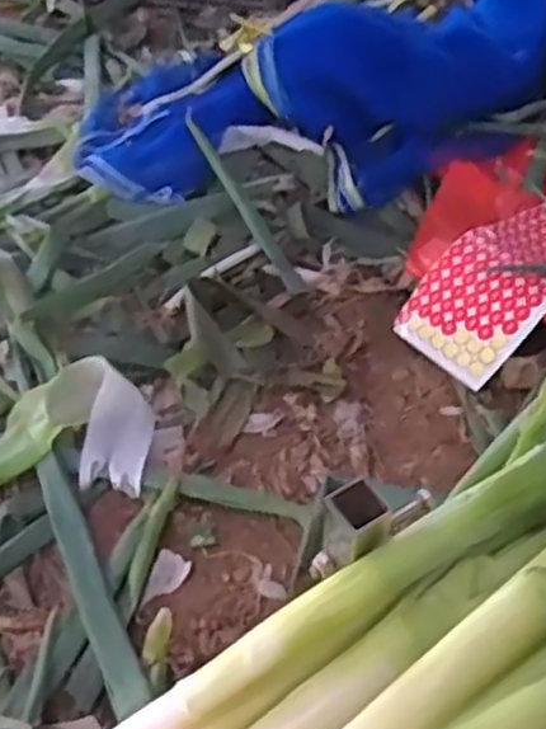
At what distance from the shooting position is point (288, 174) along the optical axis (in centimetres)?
126.1

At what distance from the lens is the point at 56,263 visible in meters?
1.096

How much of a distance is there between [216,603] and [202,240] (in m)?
0.488

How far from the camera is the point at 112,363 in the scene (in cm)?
102.1

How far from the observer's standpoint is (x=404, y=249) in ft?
3.813

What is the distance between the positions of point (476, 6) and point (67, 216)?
0.802 m

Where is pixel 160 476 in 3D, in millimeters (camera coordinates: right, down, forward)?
(-120, 121, 933)

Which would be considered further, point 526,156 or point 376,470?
point 526,156

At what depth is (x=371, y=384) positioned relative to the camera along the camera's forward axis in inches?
41.53

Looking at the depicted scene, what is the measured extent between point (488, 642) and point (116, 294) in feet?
2.562

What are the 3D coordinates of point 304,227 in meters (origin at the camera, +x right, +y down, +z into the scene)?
(0.042, -0.179, 1.163)

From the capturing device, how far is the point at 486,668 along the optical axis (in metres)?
0.406

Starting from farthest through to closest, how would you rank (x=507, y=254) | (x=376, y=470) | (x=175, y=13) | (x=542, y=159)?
(x=175, y=13) → (x=542, y=159) → (x=507, y=254) → (x=376, y=470)

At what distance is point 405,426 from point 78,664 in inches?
17.44

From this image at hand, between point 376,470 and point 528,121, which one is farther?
point 528,121

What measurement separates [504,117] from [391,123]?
176 millimetres

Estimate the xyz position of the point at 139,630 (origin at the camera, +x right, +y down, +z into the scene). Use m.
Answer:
(-0.129, 0.257, 0.835)

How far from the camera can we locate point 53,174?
1.238m

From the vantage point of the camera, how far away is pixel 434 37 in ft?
4.312

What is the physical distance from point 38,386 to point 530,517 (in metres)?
0.656

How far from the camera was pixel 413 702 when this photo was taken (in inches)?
16.11

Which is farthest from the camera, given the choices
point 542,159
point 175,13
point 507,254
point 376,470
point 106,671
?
point 175,13

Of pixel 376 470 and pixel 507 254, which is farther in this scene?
pixel 507 254
